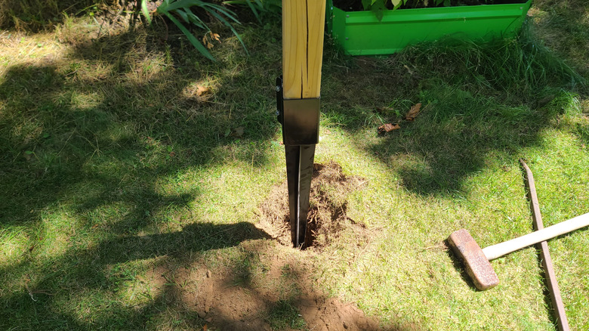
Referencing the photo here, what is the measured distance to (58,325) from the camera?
186 centimetres

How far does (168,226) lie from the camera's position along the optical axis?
2.22 m

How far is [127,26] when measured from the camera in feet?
10.5

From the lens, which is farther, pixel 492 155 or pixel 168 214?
pixel 492 155

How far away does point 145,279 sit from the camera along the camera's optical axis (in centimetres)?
200

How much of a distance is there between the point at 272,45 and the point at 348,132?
1073 mm

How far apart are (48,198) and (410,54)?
2.82 metres

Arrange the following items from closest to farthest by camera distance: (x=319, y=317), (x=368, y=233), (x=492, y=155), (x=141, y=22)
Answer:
(x=319, y=317) < (x=368, y=233) < (x=492, y=155) < (x=141, y=22)

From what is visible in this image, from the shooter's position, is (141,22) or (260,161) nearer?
(260,161)

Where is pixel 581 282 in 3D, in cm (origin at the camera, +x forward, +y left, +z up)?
(213, -159, -65)

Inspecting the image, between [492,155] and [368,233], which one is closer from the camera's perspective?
[368,233]

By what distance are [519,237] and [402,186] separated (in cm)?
71

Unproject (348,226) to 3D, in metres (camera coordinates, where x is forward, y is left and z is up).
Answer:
(2.24, -0.31, -0.35)

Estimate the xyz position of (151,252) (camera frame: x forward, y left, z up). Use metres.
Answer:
(2.11, 0.78, -0.47)

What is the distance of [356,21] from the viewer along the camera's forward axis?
3002 millimetres

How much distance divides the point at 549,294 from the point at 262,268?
5.05 ft

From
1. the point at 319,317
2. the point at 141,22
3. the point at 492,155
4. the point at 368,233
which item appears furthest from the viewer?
the point at 141,22

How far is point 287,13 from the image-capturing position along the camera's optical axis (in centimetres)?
106

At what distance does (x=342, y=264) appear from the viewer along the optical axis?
2.09m

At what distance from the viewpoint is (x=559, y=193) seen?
2502mm

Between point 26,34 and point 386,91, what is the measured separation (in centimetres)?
301

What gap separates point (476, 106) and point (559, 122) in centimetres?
61

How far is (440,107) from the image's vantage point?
9.55 ft
